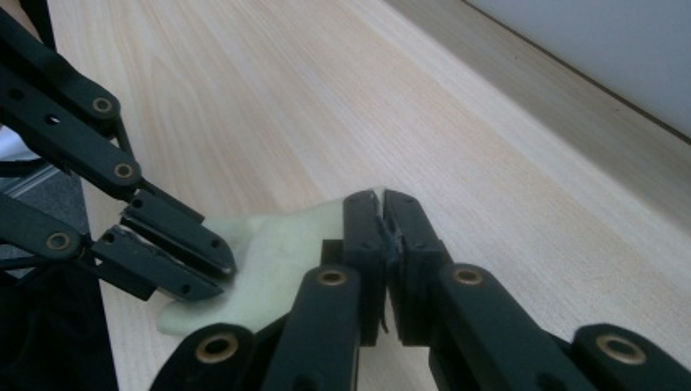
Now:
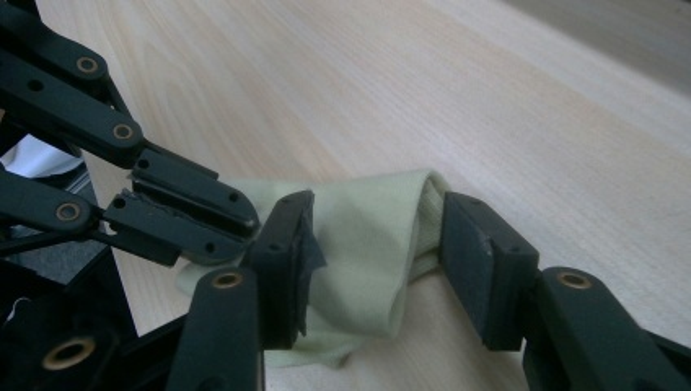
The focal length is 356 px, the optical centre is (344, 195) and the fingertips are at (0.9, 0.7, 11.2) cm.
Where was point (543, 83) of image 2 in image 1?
[507, 153]
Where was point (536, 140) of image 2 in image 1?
[497, 201]
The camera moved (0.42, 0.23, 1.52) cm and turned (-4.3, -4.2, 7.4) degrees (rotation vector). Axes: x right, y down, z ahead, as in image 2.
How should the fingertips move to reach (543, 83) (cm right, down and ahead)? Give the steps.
In image 1: (507, 153)
Lens distortion: small
With the camera's turn undone = (507, 153) rotated by (4.3, 4.2, -7.4) degrees = (533, 100)
Shift in y = 100 - 83 = 17 px
Pixels from centre = 100 - 195 = -95 px
Depth = (focal length * move down - pixels from centre * move ahead) / shift = (356 * 0.23 - (-95) * 1.52) / 17 = (81.88 - (-144.4)) / 17 = 226.28 / 17 = 13.3 cm
Right of the camera = (x - centre x) * depth / focal length = (543 - 344) * 13.3 / 356 = 7.4 cm
Down from the camera = (y - centre y) * depth / focal length = (83 - 195) * 13.3 / 356 = -4.2 cm
From the fingertips = (right, down, depth) - fingertips = (7.4, -4.2, 13.3) - (0.9, 0.7, 11.2) = (6.5, -4.9, 2.1) cm
Between the fingers? no
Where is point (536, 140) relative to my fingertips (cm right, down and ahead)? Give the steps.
In image 1: (497, 201)
Lens distortion: small
With the camera's turn undone = (497, 201) rotated by (4.3, 4.2, -7.4) degrees = (527, 152)
Shift in y = 152 - 140 = 12 px
Pixels from centre = 152 - 195 = -43 px
Depth = (focal length * move down - pixels from centre * move ahead) / shift = (356 * 0.23 - (-43) * 1.52) / 12 = (81.88 - (-65.36)) / 12 = 147.24 / 12 = 12.3 cm
Right of the camera = (x - centre x) * depth / focal length = (536 - 344) * 12.3 / 356 = 6.6 cm
Down from the camera = (y - centre y) * depth / focal length = (140 - 195) * 12.3 / 356 = -1.9 cm
From the fingertips = (right, down, depth) - fingertips = (6.6, -1.9, 12.3) - (0.9, 0.7, 11.2) = (5.7, -2.6, 1.1) cm
Between the fingers? no
